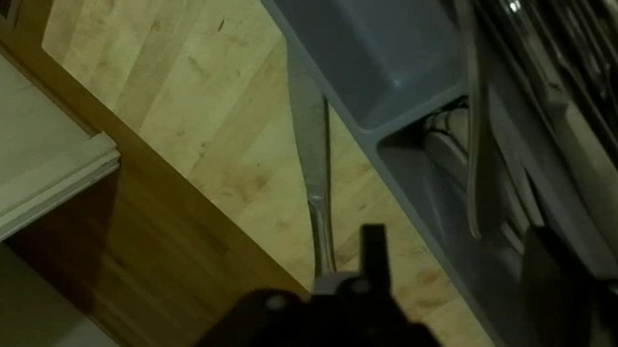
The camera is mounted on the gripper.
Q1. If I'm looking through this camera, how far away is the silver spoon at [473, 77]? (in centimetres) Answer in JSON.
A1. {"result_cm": 23.5}

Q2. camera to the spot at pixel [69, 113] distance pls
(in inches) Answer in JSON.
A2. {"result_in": 80.1}

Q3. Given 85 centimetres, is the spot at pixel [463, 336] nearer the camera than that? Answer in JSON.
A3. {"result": true}

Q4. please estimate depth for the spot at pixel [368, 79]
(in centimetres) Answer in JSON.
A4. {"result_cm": 29.1}

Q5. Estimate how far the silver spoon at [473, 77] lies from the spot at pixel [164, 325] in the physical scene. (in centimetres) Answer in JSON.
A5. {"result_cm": 241.5}

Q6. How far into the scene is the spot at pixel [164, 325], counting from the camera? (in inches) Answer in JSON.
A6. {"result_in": 96.1}

